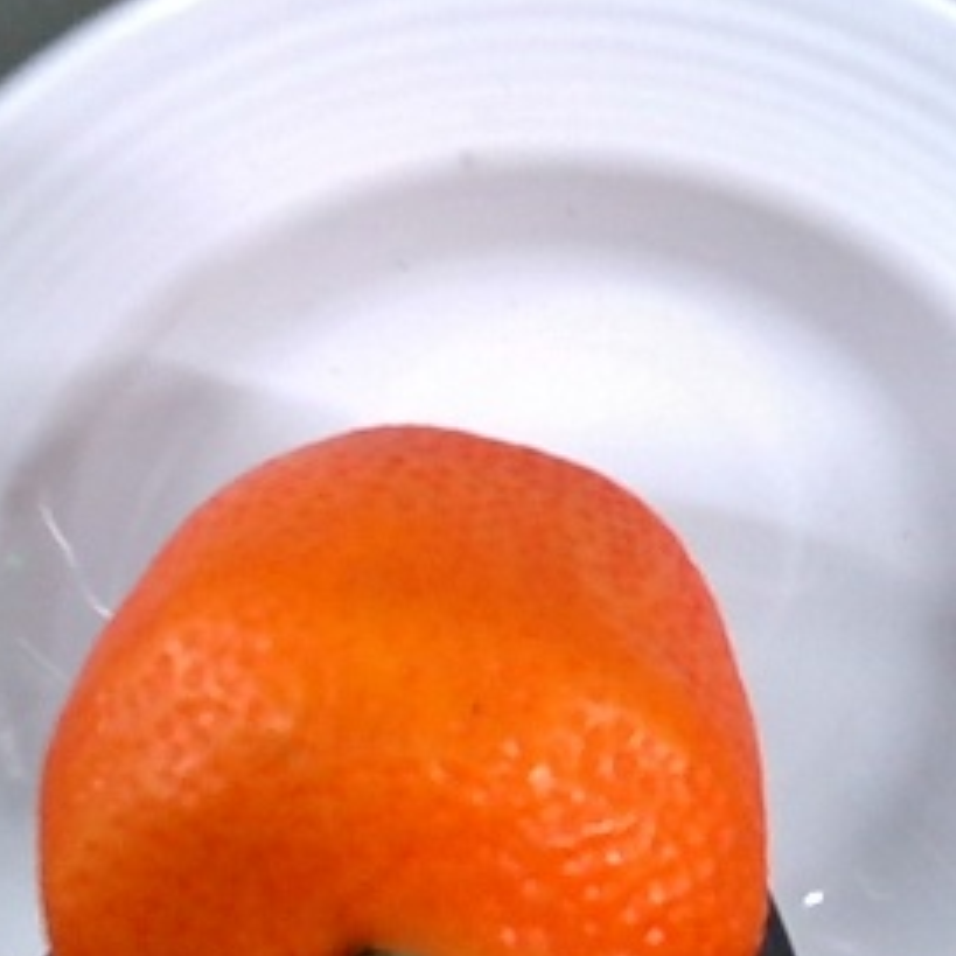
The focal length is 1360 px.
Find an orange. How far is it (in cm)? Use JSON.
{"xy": [400, 789], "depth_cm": 10.8}
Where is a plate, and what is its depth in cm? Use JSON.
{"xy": [667, 194], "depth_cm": 18.0}
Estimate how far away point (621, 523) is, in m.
0.14
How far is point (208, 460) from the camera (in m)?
0.20
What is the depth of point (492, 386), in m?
0.20
